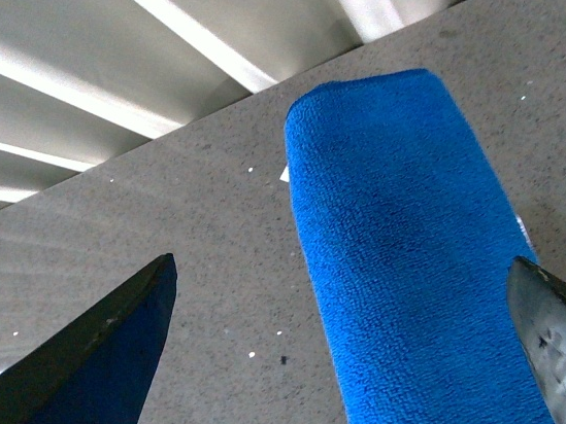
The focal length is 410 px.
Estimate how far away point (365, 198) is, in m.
0.202
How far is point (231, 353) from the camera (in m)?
0.390
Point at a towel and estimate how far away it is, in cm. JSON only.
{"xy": [403, 252], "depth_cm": 19.1}
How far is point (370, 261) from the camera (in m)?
0.190
